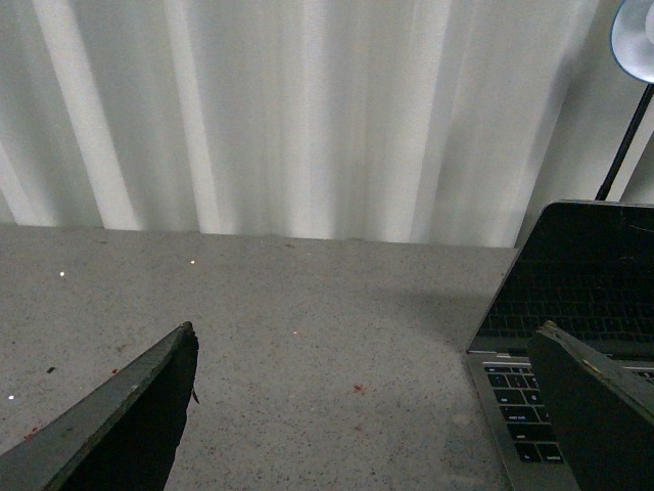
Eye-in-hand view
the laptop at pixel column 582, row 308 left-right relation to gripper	Right
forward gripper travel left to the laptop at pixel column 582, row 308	0.22 m
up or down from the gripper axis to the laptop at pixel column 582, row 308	Down
